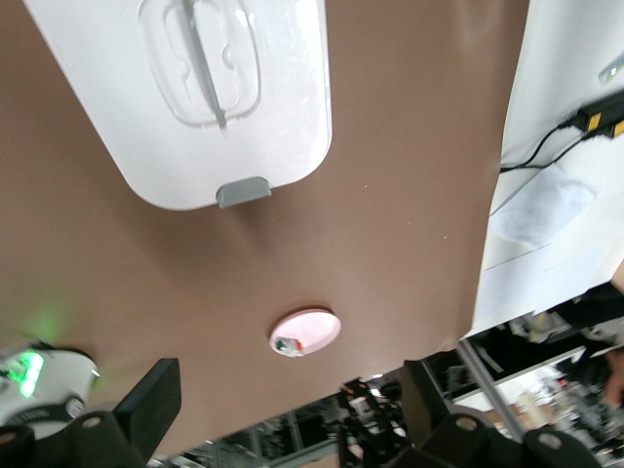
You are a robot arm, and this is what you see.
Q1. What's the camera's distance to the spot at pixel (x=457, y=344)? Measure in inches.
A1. Somewhere near 52.8 in.

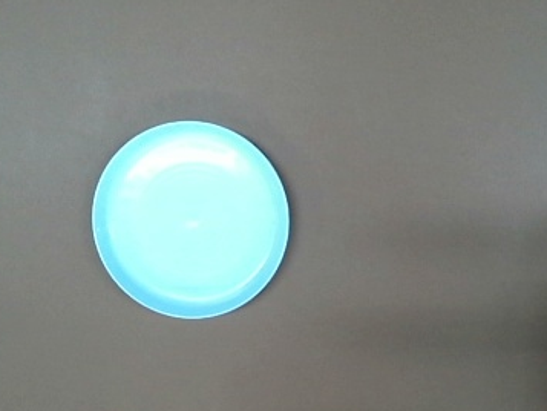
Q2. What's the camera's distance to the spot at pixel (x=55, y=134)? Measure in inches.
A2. Somewhere near 23.0 in.

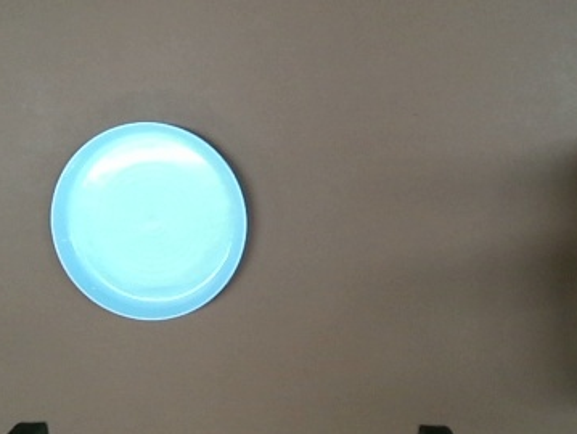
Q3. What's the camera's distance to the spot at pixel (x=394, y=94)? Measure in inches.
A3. Somewhere near 22.6 in.

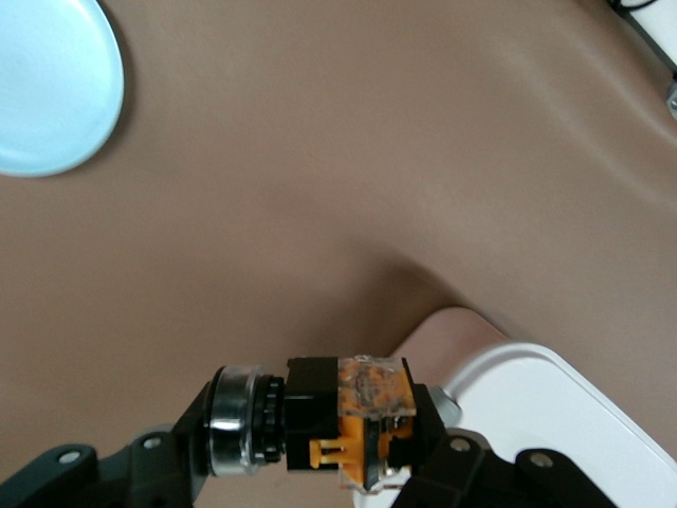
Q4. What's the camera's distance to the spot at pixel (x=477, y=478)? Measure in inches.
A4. Somewhere near 4.0 in.

